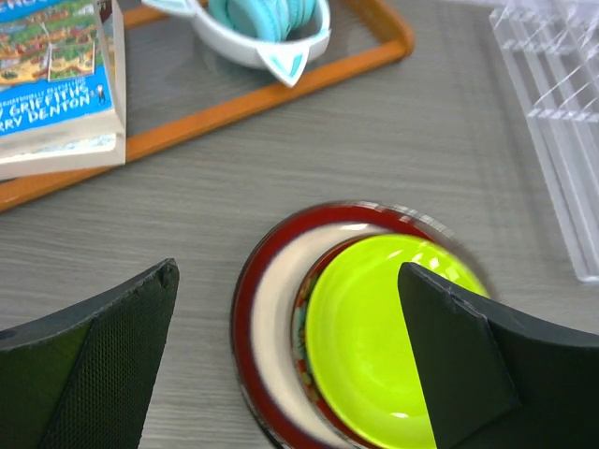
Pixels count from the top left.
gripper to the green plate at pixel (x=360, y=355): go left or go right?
right
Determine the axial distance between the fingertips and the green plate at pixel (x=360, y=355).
about 8 mm
